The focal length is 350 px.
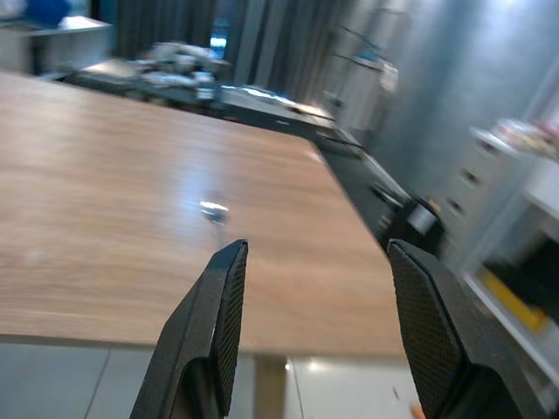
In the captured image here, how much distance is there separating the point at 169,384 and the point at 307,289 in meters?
0.283

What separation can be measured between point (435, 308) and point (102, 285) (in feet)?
0.911

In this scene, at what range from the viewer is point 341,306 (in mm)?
322

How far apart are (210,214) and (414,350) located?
1.168ft

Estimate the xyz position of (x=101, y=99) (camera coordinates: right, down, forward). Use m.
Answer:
(-0.409, -0.237, 0.803)

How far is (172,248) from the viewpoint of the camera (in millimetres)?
347

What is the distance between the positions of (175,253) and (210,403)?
286mm

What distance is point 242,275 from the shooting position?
96 mm

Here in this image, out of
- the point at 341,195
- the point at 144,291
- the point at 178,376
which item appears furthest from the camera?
the point at 341,195

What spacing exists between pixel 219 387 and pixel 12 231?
0.341m

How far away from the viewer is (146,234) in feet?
1.179

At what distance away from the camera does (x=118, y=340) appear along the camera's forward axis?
9.54 inches

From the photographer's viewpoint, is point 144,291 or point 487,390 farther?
point 144,291

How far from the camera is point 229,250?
0.099 m

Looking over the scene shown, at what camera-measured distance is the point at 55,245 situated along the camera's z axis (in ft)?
1.032

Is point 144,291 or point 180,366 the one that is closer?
point 180,366

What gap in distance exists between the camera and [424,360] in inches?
3.16

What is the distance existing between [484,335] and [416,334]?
0.020 m

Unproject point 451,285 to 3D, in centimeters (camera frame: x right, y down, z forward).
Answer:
(3.9, 1.9, 8.0)

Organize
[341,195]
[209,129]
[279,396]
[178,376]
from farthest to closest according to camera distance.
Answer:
1. [209,129]
2. [341,195]
3. [279,396]
4. [178,376]

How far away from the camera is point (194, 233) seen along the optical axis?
37.8cm

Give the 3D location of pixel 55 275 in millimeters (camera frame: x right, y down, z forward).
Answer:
(-182, 59, 283)
